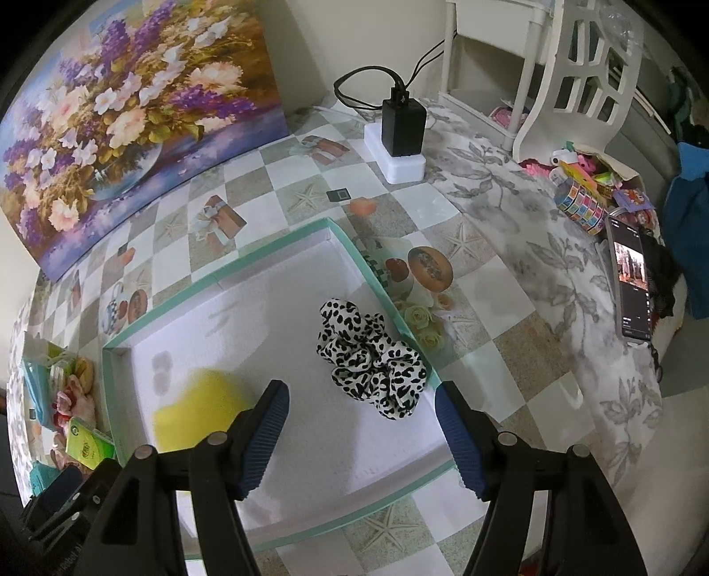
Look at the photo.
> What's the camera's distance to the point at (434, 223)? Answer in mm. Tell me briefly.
Measured from the camera, the point at (434, 223) is 274 millimeters away.
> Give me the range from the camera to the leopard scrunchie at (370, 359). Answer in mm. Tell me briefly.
The leopard scrunchie at (370, 359) sits 188 millimeters from the camera.
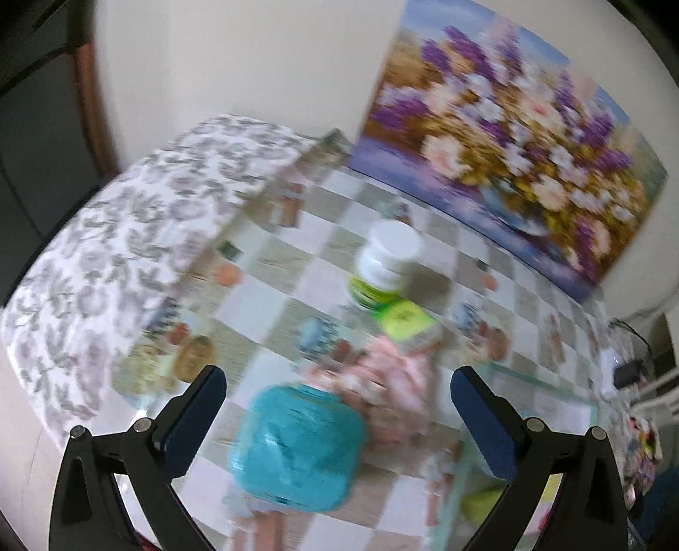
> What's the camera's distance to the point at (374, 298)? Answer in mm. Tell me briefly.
Measured from the camera, the point at (374, 298) is 276 millimeters away.
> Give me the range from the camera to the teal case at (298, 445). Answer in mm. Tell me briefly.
The teal case at (298, 445) sits 141 millimeters from the camera.
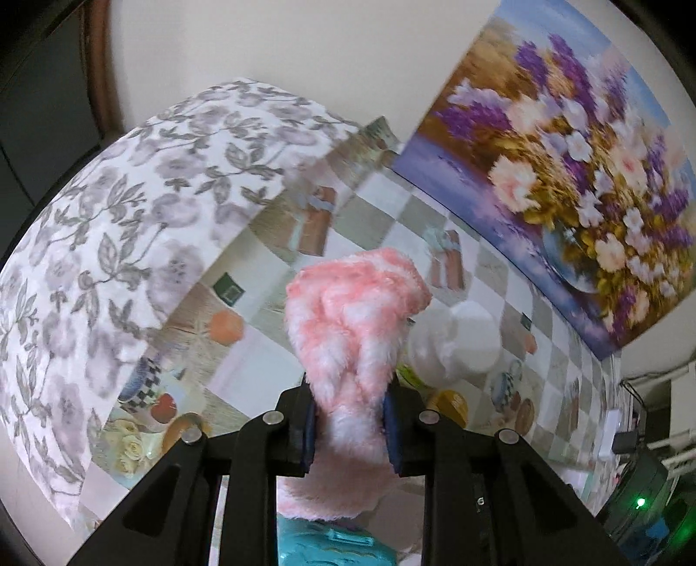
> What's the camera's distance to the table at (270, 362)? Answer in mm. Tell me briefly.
Measured from the camera, the table at (270, 362) is 213 millimeters away.
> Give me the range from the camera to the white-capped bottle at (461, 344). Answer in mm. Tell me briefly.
The white-capped bottle at (461, 344) sits 153 millimeters from the camera.
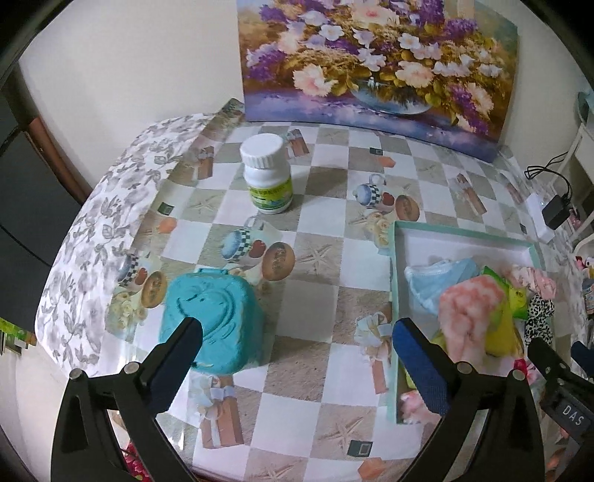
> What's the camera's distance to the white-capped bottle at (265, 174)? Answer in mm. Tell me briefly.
Measured from the camera, the white-capped bottle at (265, 174) is 246 millimeters away.
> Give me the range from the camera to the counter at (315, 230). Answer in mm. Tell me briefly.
The counter at (315, 230) sits 296 millimeters from the camera.
